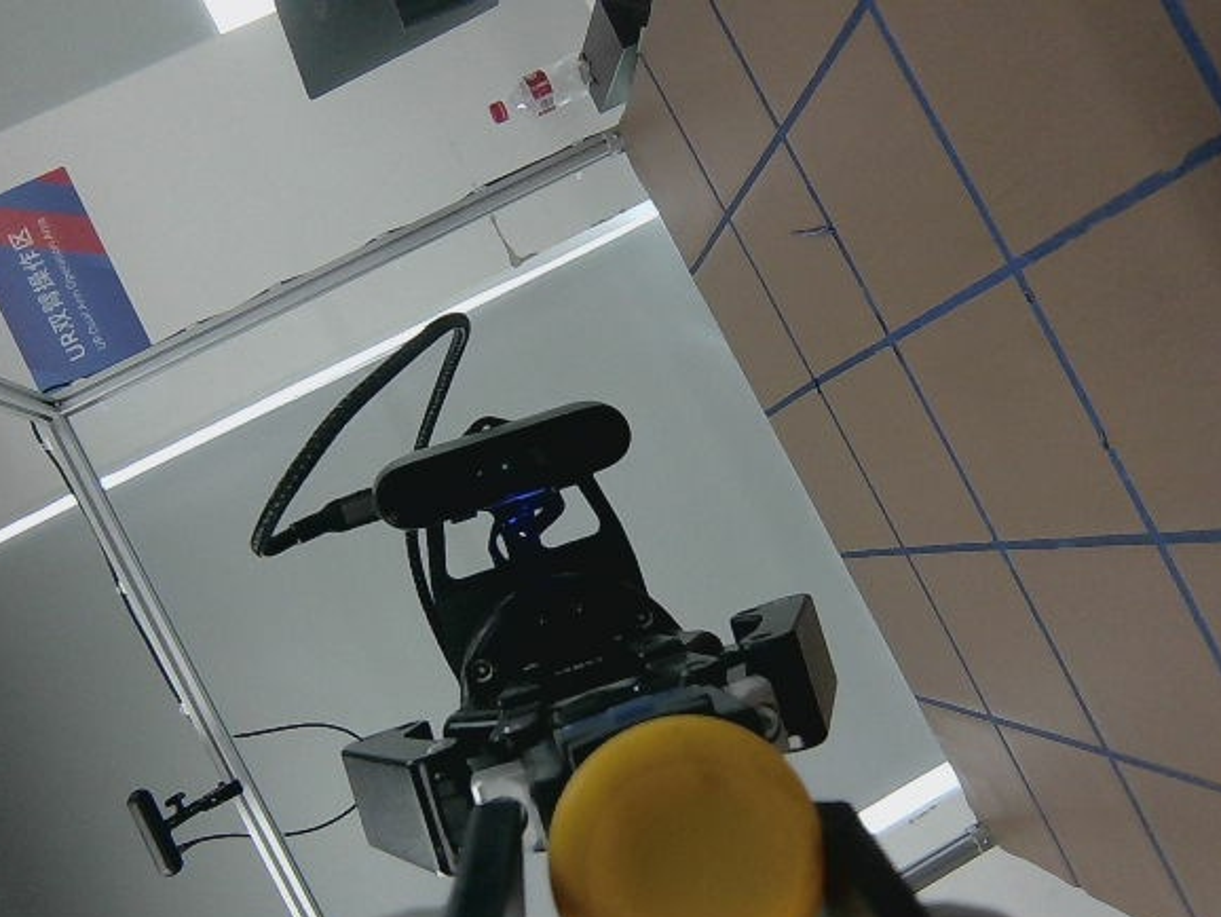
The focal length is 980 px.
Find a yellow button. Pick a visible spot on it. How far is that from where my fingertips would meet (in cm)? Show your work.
Where the fingertips would meet: pixel (663, 867), depth ~ 16.0 cm
Yellow button: pixel (685, 850), depth ~ 15.0 cm
Ahead = object depth - fingertip depth = 15.0 - 16.0 = -1.0 cm
Right of the fingertips ~ 0.3 cm
Down from the fingertips ~ -0.6 cm
Distance = sqrt(ahead**2 + right**2 + down**2) = sqrt((-1.0)**2 + 0.3**2 + (-0.6)**2) = 1.2 cm
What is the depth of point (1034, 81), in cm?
64.6
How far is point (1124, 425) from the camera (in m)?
0.73
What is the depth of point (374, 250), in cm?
145.4
